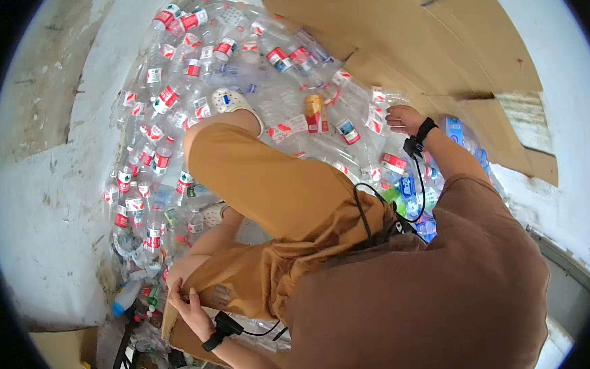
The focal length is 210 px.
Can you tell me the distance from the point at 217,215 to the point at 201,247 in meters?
0.230

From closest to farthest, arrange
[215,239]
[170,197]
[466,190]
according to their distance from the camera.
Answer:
[466,190]
[215,239]
[170,197]

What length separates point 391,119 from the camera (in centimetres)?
50.9

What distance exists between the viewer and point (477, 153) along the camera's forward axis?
0.622 meters

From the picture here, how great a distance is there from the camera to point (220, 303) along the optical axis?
0.399 m

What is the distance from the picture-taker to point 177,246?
0.784m

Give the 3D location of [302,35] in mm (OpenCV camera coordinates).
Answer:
(20, -503, 569)

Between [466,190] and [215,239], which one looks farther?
[215,239]

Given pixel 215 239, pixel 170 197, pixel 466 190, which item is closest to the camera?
pixel 466 190

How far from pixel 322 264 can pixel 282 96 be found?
59.2 centimetres

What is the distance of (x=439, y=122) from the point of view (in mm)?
706

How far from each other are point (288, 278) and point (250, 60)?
62.0cm

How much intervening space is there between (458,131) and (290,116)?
677 millimetres

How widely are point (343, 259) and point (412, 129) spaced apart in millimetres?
343

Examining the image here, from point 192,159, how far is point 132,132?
21.17 inches

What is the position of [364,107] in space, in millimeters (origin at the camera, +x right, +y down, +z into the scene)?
(268, -297, 727)

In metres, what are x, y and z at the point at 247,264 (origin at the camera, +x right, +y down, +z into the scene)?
(-0.111, 0.184, 0.444)

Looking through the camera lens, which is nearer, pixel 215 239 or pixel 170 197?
pixel 215 239

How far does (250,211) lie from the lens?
34.7 centimetres

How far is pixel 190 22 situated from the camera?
0.452 metres

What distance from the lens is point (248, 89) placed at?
2.187 ft

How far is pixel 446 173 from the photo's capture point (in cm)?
31.9
